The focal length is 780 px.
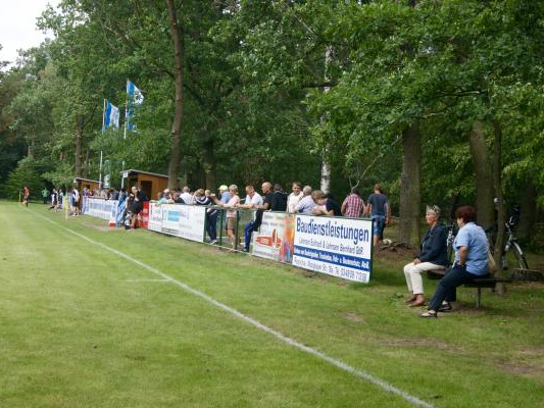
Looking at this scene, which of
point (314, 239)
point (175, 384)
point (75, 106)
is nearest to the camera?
point (175, 384)

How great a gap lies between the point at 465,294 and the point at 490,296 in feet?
1.39

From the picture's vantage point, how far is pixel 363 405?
19.4 ft

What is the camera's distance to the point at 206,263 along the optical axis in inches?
680

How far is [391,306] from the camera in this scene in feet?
38.0

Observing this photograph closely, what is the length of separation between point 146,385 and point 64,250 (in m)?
13.6

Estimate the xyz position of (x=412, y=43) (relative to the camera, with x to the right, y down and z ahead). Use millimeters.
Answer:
(2253, -2571, 12406)

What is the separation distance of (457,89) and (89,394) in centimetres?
812

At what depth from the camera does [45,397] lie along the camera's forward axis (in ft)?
19.2

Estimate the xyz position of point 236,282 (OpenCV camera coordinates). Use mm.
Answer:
(-643, 1407, 13997)

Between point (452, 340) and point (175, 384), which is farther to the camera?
point (452, 340)

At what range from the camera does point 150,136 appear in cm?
3573

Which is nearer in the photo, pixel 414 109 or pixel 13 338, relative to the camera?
pixel 13 338

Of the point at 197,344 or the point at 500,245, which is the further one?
the point at 500,245

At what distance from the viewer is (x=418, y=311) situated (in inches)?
440

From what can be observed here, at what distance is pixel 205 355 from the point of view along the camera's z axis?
7520 millimetres

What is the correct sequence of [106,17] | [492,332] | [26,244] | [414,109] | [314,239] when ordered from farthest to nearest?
[106,17], [26,244], [314,239], [414,109], [492,332]

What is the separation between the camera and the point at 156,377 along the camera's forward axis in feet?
21.5

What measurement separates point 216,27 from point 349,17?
15.6m

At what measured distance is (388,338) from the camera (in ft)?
29.7

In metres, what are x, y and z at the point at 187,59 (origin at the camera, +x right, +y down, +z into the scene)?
(-3.93, -6.71, 36.09)

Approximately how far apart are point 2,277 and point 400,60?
7.66 m

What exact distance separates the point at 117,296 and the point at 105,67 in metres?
26.9
